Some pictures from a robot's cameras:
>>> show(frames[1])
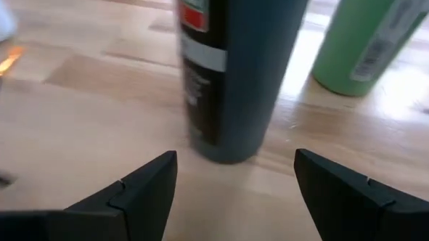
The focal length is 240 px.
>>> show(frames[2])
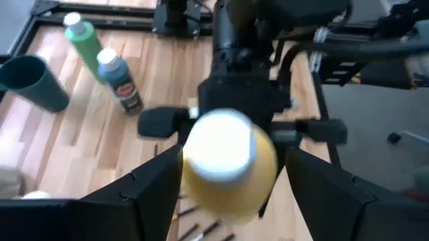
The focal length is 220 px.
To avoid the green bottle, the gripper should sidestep right.
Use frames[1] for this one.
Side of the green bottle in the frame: right.
